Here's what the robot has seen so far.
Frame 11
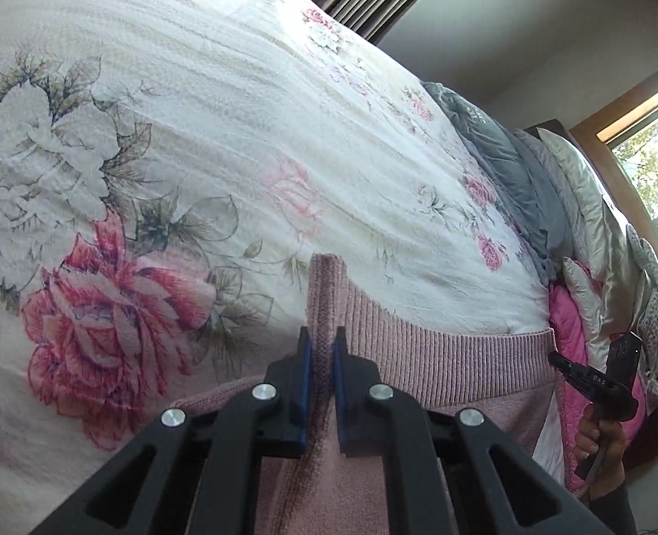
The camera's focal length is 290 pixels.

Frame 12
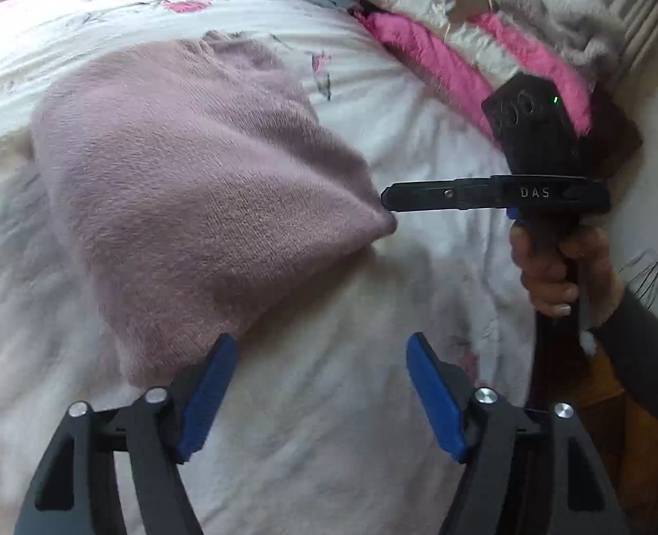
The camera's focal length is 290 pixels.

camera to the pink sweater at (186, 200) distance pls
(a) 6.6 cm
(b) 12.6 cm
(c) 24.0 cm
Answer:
(b) 12.6 cm
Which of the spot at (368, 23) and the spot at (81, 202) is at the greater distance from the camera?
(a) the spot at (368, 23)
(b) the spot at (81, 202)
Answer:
(a) the spot at (368, 23)
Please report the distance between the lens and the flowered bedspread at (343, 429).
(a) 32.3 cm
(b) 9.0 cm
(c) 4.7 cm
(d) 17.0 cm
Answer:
(d) 17.0 cm
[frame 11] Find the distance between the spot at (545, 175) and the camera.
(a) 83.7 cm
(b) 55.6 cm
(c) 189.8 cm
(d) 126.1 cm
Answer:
(a) 83.7 cm
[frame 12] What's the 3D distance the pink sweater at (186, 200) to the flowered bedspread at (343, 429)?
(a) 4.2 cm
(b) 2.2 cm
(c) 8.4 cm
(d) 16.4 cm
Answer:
(d) 16.4 cm
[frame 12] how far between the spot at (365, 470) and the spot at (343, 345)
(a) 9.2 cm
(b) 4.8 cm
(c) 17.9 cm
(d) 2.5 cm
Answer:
(a) 9.2 cm
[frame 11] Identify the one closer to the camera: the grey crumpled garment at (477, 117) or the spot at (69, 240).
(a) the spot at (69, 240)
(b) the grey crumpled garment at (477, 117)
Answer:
(a) the spot at (69, 240)
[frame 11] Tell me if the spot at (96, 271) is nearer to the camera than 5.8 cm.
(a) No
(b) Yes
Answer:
(a) No
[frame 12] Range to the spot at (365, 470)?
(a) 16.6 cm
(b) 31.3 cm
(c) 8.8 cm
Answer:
(a) 16.6 cm
